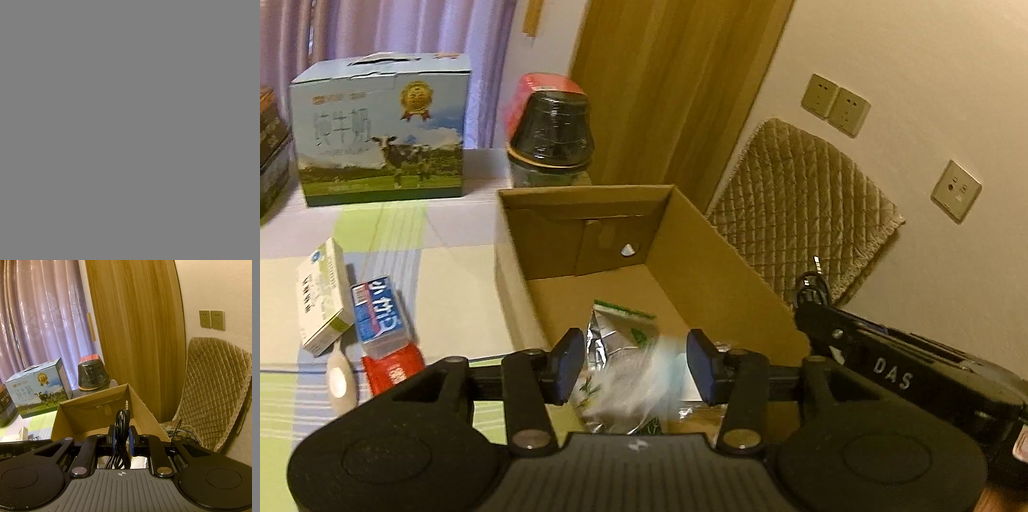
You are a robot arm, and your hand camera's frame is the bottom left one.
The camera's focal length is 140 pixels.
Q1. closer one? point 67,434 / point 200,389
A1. Point 67,434.

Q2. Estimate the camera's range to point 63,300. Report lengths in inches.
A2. Roughly 45.6 inches.

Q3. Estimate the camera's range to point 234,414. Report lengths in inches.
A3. Roughly 17.6 inches.

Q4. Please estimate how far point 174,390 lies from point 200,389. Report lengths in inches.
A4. Roughly 10.4 inches.

